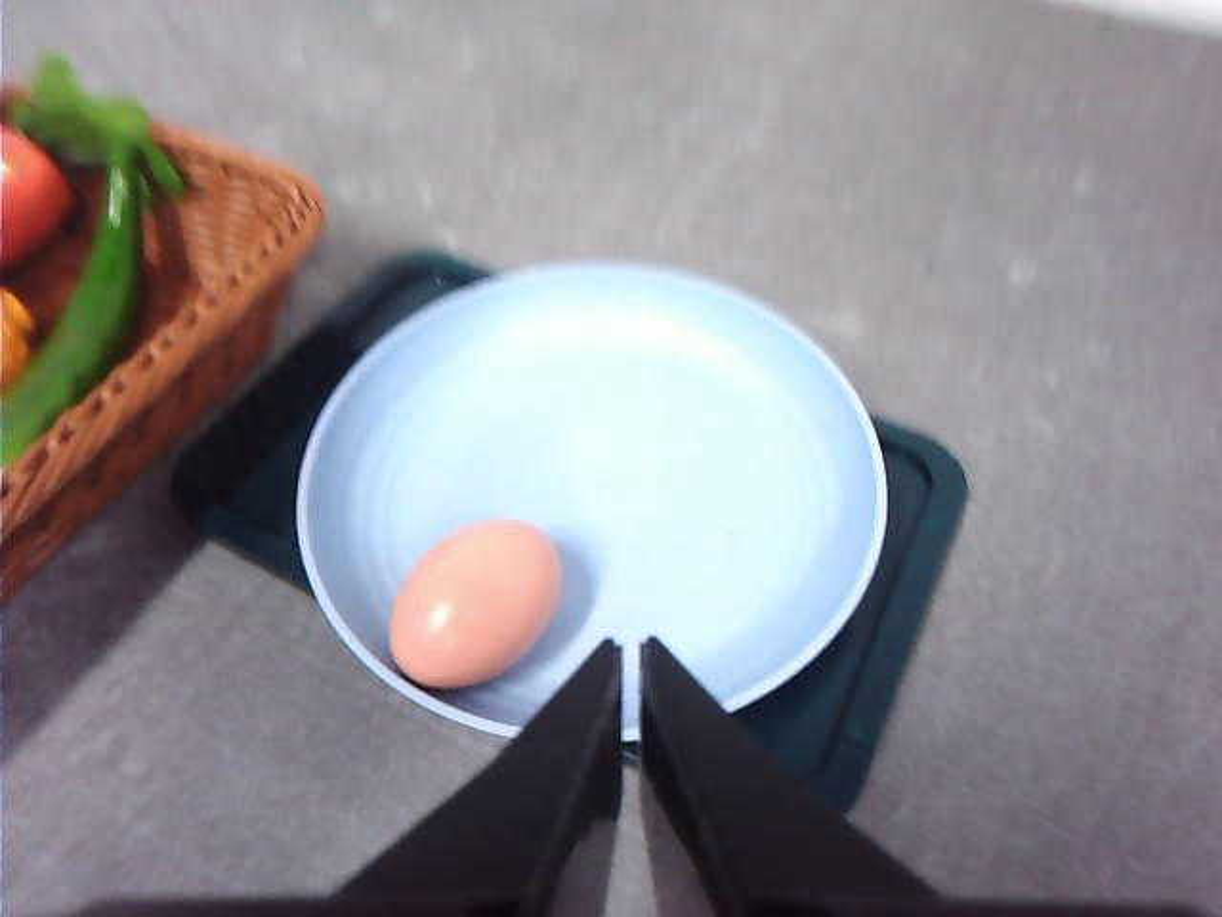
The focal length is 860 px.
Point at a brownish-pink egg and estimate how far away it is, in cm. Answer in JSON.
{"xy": [476, 604], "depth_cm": 25.1}
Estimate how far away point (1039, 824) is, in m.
0.256
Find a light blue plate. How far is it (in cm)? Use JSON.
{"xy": [631, 440], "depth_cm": 33.2}
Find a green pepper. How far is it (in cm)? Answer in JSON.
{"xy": [86, 316], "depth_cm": 33.0}
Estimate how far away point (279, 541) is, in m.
0.306
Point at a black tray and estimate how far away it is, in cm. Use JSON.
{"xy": [898, 574], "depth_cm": 29.9}
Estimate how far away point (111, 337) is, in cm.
33.2
